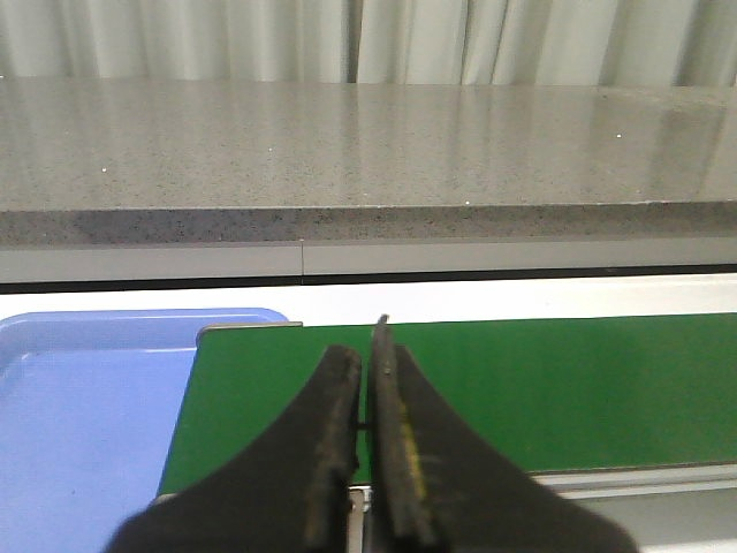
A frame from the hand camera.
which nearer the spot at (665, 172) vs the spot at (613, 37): spot at (665, 172)
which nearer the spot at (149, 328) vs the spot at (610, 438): spot at (610, 438)
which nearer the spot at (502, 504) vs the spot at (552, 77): spot at (502, 504)
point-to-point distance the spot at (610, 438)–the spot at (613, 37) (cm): 99.3
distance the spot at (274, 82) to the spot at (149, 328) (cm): 72.1
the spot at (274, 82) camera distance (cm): 111.0
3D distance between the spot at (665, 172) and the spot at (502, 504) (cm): 73.1
